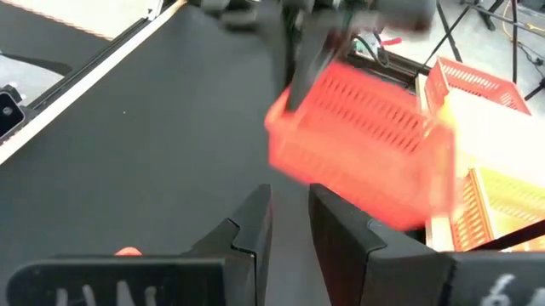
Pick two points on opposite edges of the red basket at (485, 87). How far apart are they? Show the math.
Real span ~ 14.3 cm
Opposite edges: (426, 84), (515, 87)
Span in pixels = sqrt((515 - 426)**2 + (87 - 84)**2) = 89 px
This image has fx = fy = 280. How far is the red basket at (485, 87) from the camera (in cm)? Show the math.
Depth = focal length * real span / span in pixels = 280 * 14.3 / 89 = 45.0 cm
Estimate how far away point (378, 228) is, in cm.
7.1
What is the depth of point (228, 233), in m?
0.068
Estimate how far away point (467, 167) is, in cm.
33.9
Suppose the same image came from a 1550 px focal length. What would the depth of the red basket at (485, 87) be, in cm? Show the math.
Depth = focal length * real span / span in pixels = 1550 * 14.3 / 89 = 249.0 cm
